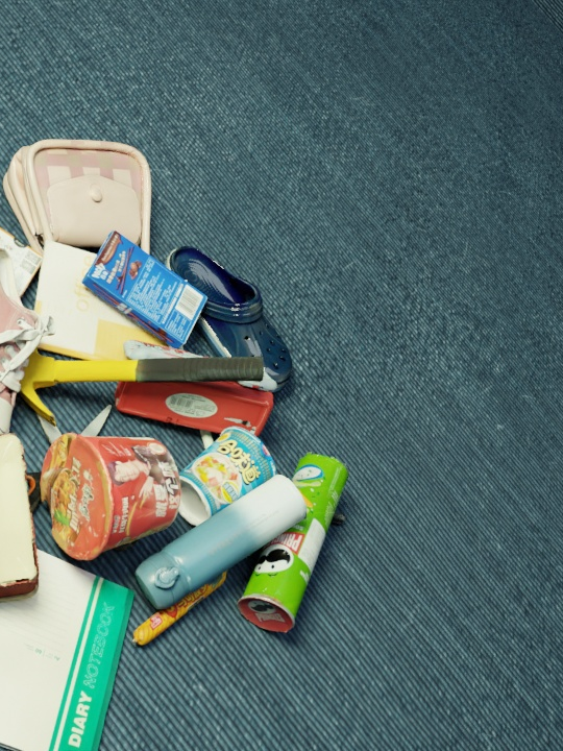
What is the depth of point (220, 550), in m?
1.086
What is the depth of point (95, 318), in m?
1.250
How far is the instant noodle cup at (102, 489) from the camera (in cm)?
105.7
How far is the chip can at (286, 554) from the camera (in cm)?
120.3
